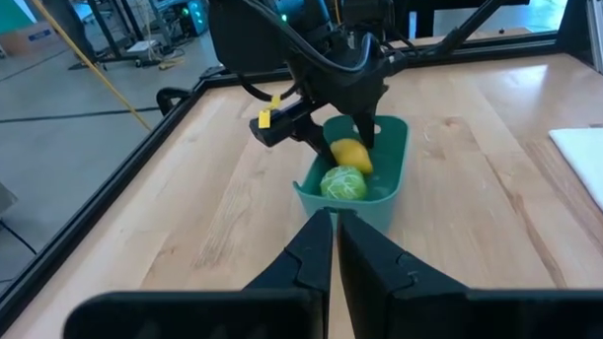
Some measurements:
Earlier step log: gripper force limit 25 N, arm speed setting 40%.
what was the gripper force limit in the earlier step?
The gripper force limit was 25 N.
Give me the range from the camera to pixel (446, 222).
0.319 m
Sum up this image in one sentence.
A black robot arm has its gripper in a green bin holding a yellow item and a round pale-green item on a wooden tabletop.
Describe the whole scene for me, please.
A black robot arm reaches into a green bin that holds a yellow item and a round, pale-green one that looks like a cabbage. The bin sits on a light wooden tabletop with a black frame along its edges, and another set of dark gripper fingers shows at the bottom of the view. Cables and equipment are visible on the grey floor beyond the table.
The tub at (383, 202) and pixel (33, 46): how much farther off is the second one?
4.811 m
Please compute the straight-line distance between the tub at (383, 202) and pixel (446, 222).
0.092 m
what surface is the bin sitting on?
a light wooden tabletop
